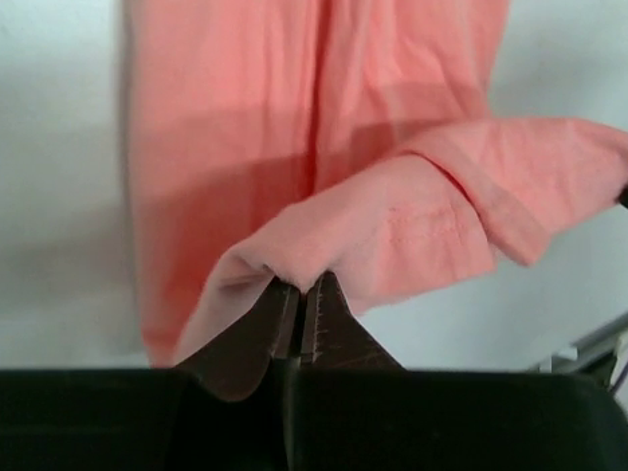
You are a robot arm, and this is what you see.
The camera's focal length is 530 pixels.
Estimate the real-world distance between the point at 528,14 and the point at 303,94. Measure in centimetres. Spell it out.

sixteen centimetres

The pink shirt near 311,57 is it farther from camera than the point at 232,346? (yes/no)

yes

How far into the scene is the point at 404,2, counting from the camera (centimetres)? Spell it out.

twenty-four centimetres

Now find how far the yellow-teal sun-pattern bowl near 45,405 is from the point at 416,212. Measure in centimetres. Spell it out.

not in frame

